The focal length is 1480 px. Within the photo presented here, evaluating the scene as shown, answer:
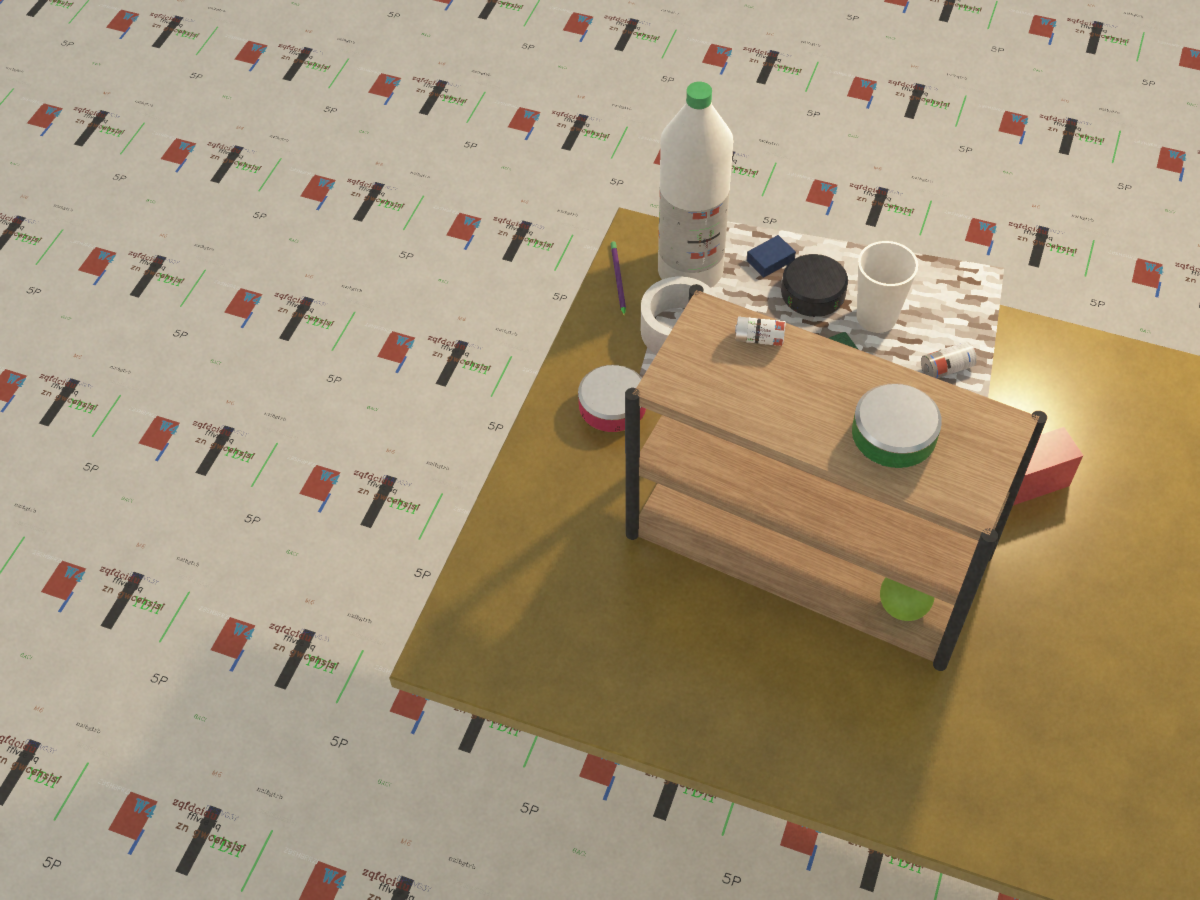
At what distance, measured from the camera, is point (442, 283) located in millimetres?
3198

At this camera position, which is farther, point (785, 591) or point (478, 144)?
point (478, 144)

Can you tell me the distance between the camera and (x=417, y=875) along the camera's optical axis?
8.094 ft

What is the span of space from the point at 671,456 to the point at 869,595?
0.281 metres

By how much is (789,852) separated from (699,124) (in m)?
1.297

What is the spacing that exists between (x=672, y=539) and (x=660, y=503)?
0.052m

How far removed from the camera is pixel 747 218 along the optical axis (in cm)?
329.0

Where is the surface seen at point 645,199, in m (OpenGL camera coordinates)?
(0.102, 0.561, -3.328)

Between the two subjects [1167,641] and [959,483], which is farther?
[1167,641]

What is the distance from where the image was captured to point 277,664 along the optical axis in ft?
8.828

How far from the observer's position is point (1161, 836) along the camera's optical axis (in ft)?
5.058

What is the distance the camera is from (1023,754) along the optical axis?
1.595m

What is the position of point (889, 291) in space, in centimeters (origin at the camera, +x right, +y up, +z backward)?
(35.9, 19.6, -184.0)

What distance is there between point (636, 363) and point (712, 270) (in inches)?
6.46

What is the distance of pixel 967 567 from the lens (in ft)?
5.109

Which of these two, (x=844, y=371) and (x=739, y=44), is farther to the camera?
(x=739, y=44)

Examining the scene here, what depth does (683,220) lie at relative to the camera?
6.088 ft

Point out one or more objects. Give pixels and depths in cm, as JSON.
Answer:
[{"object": "cup", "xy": [883, 284], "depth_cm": 183.1}, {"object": "block", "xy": [770, 256], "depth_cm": 197.4}]
